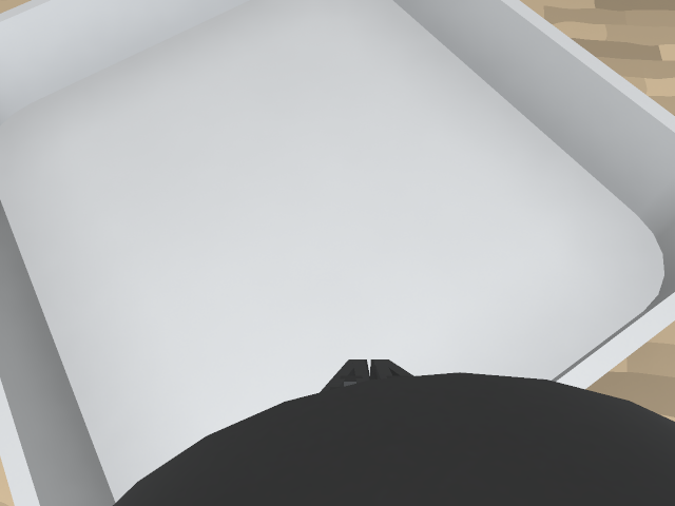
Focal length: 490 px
Q1. Let me check the distance from the spot at pixel (178, 245) to the tray at (304, 215). (Unit: mm)
A1. 54 mm

Q2. Say the depth of the tray at (304, 215). (Unit: mm)
A2. 205 mm

Q3. If I'm looking through this camera, how far away is the spot at pixel (70, 434) (mm)?
A3. 158 mm

Q4. What's the camera's distance to the spot at pixel (178, 245) (mm)?
A4. 203 mm

Q5. depth from camera for the spot at pixel (634, 200)
(Unit: mm)
A5. 192 mm

Q6. please estimate depth for the spot at pixel (522, 88)
(Unit: mm)
A6. 213 mm

Q7. Judging from the image, how far is the spot at pixel (70, 434) from the spot at pixel (34, 215) (mm)?
A7. 105 mm

Q8. Camera-to-spot at pixel (59, 70) range (mm)?
A8. 241 mm

